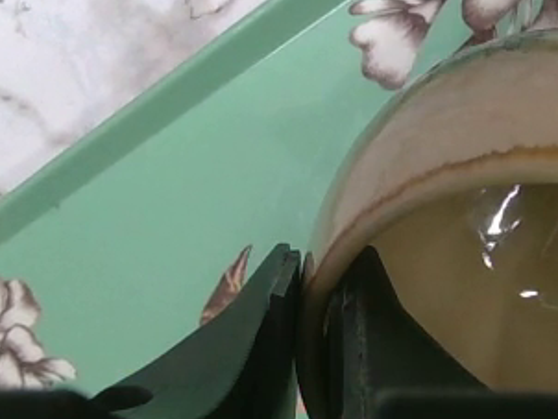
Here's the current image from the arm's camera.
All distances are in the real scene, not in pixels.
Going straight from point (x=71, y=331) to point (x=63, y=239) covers 1.6 in.
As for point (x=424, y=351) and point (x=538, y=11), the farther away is point (x=538, y=11).
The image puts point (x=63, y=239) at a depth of 11.7 in.
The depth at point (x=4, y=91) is 11.5 in.
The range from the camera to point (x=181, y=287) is 11.2 in.
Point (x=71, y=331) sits 12.3 in from the camera.
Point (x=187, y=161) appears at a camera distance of 10.4 in.
